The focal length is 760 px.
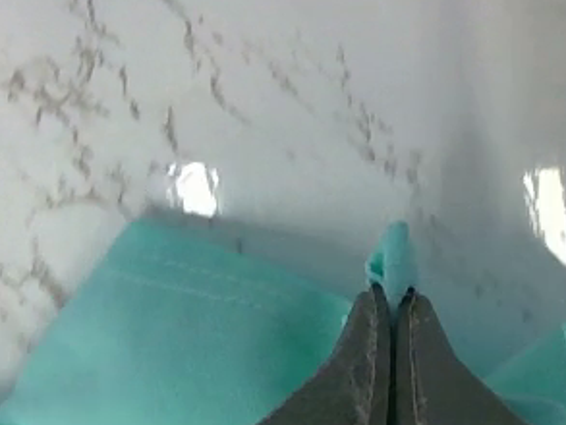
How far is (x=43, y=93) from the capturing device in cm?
20.0

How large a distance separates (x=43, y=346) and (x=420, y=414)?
15.1 centimetres

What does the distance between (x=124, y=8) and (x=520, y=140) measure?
10.1cm

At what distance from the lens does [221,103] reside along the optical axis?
191 mm

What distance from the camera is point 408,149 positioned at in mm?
184

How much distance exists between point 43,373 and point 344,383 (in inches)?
5.44

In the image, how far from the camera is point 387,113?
0.183 metres

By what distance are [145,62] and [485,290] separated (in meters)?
0.102

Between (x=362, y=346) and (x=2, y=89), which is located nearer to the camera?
(x=362, y=346)

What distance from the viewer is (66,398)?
0.213 metres

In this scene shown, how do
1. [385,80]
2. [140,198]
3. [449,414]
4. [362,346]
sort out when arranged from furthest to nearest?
1. [140,198]
2. [385,80]
3. [362,346]
4. [449,414]

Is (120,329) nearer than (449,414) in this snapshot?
No

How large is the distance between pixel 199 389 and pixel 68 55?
0.296ft

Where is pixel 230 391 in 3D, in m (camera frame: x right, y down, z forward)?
(-0.013, 0.046, 0.198)

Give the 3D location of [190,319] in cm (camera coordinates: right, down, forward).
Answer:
(-2.3, 2.8, 20.0)

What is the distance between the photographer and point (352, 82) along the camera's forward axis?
183 mm

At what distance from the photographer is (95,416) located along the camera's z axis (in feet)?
0.692

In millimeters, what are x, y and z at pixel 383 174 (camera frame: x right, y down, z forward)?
(25, -9, 186)

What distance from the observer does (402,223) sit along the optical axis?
0.187 metres

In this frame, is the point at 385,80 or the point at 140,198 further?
the point at 140,198

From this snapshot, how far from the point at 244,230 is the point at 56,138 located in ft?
0.173

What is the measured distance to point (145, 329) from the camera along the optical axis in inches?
8.02

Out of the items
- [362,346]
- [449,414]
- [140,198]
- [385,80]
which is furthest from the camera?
[140,198]
